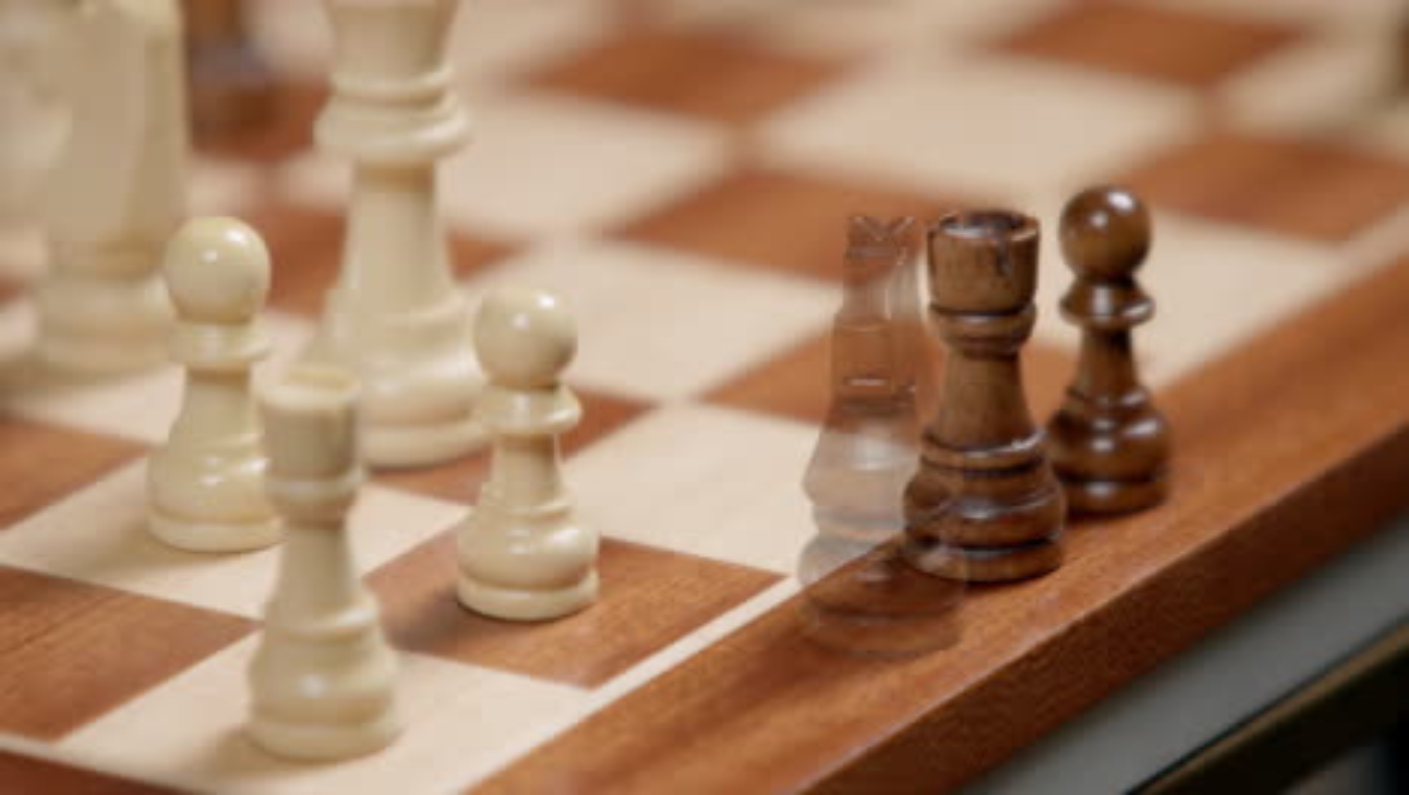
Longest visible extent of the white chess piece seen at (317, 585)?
around 4.9 cm

